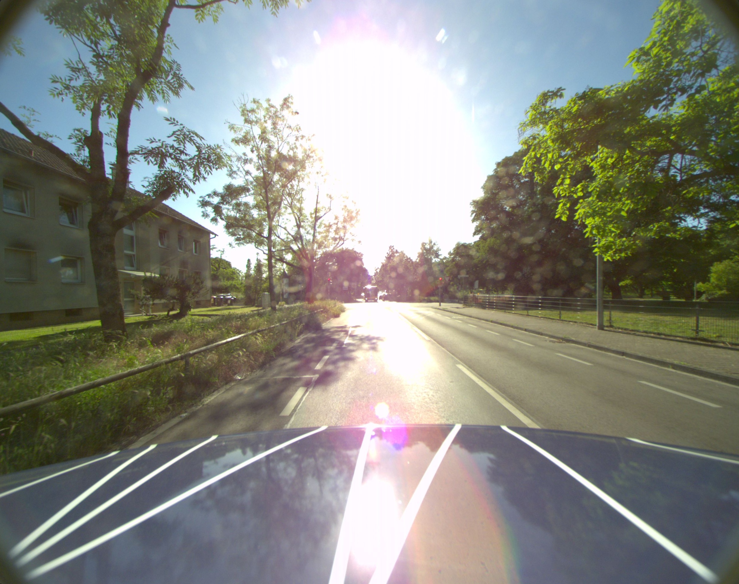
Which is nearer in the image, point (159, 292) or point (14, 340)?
point (14, 340)

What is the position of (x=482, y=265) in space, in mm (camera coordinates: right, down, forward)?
(10194, -2651, 23706)

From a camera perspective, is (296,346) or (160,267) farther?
(160,267)

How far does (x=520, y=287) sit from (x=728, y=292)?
12598 mm

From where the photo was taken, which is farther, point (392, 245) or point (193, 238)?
point (392, 245)

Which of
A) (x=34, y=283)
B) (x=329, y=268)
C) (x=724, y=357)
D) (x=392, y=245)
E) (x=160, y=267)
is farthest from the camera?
(x=392, y=245)

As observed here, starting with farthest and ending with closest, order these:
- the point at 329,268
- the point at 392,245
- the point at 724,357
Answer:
the point at 392,245 → the point at 329,268 → the point at 724,357

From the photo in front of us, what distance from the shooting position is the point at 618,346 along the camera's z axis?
773 centimetres

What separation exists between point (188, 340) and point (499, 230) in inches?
1075

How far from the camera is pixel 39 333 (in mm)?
9785

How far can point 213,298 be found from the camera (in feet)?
90.9

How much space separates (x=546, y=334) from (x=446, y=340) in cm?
405

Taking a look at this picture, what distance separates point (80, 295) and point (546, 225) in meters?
29.4

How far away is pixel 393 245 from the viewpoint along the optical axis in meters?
76.4

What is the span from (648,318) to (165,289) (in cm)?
2185

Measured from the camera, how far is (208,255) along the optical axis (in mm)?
24626

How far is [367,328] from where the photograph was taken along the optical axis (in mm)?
12270

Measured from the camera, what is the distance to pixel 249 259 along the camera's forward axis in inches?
1073

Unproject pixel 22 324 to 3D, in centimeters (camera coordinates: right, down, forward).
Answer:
(-1458, 125, 1086)

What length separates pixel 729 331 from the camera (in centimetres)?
756

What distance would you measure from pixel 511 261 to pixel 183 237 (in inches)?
1095

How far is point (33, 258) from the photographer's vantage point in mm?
11300

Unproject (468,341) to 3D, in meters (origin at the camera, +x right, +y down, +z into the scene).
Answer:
(3.32, 1.59, 8.85)
